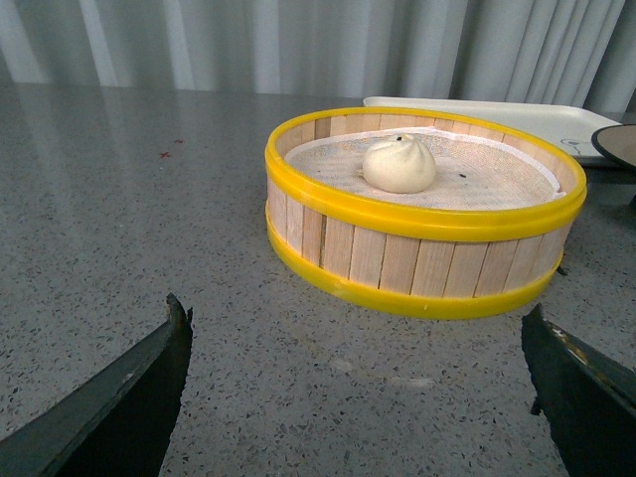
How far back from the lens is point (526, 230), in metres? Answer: I'd say 0.202 metres.
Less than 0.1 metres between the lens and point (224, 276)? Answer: no
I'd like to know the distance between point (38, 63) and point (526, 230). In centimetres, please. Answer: Around 83.9 centimetres.
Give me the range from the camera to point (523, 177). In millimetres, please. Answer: Estimated at 318 millimetres.
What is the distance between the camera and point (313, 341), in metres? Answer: It's about 0.207 metres away.
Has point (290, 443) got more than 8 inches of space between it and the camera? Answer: no
